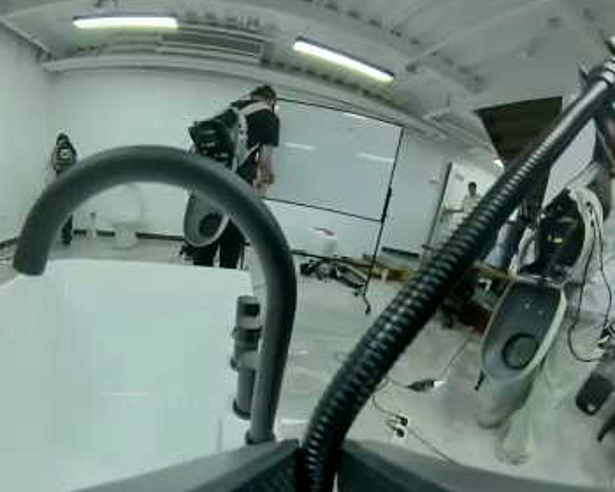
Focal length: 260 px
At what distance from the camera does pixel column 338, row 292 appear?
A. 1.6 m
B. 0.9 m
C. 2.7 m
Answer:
C.
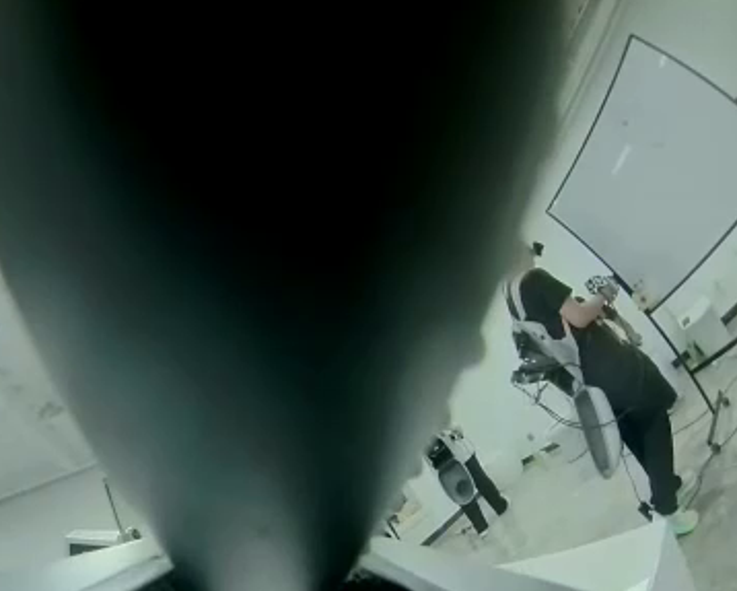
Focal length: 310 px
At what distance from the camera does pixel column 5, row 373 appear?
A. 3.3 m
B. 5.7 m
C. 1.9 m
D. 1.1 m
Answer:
D.
